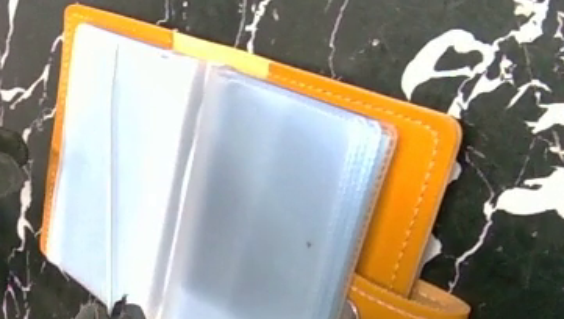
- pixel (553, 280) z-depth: 15.9 centimeters
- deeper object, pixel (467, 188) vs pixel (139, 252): Pixel (139, 252)
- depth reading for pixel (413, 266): 16.8 centimeters
